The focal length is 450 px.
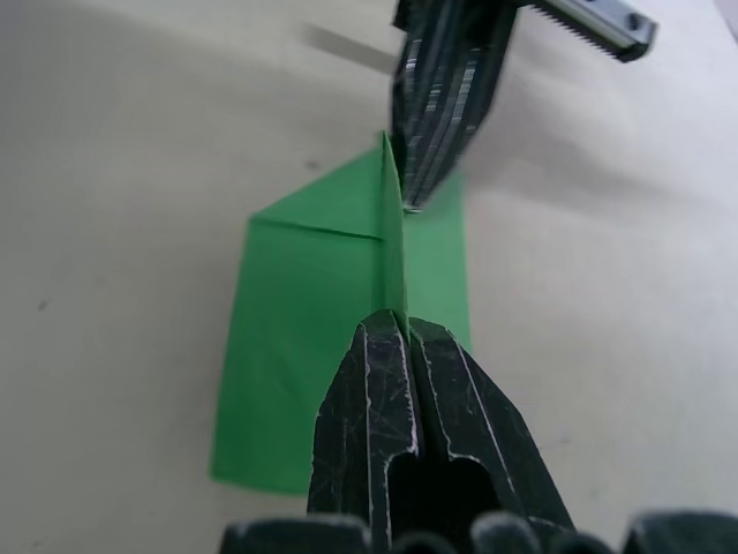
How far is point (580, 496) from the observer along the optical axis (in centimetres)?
12.5

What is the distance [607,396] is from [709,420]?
0.045 metres

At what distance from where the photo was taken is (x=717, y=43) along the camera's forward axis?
1.033ft

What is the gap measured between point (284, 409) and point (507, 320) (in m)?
0.077

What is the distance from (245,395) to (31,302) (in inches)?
2.11

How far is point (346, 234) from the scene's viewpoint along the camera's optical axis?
0.454ft

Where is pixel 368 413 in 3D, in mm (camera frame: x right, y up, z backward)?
(0, -20, -63)

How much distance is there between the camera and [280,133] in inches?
5.86

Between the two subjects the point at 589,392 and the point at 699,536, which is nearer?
the point at 699,536

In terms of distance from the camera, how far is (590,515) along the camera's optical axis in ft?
0.406

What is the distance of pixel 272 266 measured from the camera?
0.416 ft

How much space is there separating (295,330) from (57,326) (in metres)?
0.056

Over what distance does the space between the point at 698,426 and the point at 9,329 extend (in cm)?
20.4

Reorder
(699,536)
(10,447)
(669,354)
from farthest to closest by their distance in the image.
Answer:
1. (669,354)
2. (10,447)
3. (699,536)

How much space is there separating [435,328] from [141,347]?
0.233 ft

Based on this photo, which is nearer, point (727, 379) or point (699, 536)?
point (699, 536)

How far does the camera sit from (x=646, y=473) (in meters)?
0.136

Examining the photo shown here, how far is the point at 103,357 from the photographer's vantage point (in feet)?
0.339

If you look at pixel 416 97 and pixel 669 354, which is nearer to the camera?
pixel 416 97

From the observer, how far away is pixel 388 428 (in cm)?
6.1

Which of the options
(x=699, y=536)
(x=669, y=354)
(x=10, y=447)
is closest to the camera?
(x=699, y=536)

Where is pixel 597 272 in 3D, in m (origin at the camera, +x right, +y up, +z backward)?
(0.086, 0.000, -0.168)

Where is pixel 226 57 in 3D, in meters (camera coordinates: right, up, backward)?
(-0.050, 0.076, -0.156)
